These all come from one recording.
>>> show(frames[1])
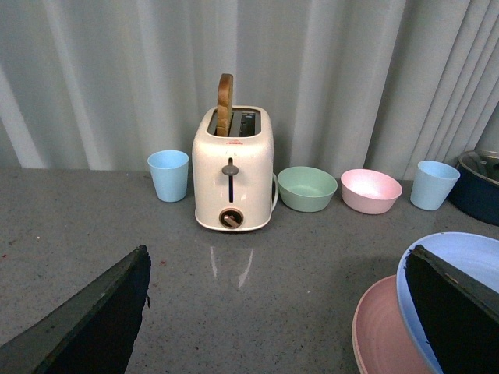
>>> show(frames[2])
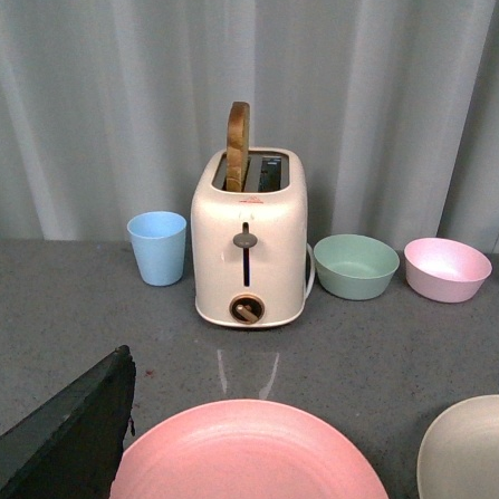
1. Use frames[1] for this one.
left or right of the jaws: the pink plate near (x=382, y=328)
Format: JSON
{"value": "right"}
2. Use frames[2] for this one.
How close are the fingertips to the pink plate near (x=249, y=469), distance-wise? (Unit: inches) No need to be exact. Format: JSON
{"value_in": 13}
